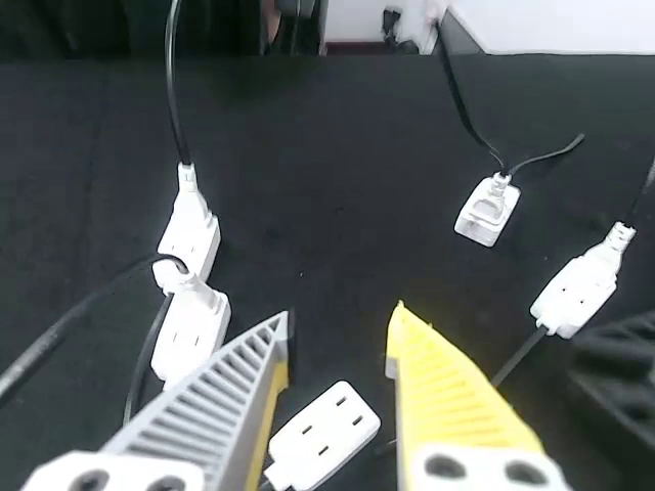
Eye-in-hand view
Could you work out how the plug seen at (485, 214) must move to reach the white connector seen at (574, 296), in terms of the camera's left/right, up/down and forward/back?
right by 1.4in; down by 2.0in; back by 2.0in
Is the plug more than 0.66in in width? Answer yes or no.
yes
